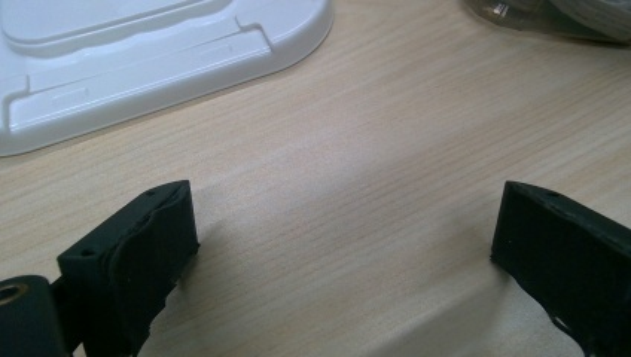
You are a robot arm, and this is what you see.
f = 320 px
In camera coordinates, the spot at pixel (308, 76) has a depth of 0.130m.
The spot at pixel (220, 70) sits 0.121m from the camera.
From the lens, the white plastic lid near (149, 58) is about 0.123m away.
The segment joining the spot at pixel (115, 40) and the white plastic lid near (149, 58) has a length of 0.020m.
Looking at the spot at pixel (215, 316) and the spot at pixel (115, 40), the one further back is the spot at pixel (115, 40).
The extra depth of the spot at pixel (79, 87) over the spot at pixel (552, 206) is 0.047m.
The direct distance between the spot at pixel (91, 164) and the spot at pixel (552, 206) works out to 0.138m.
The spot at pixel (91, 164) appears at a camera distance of 0.113m.
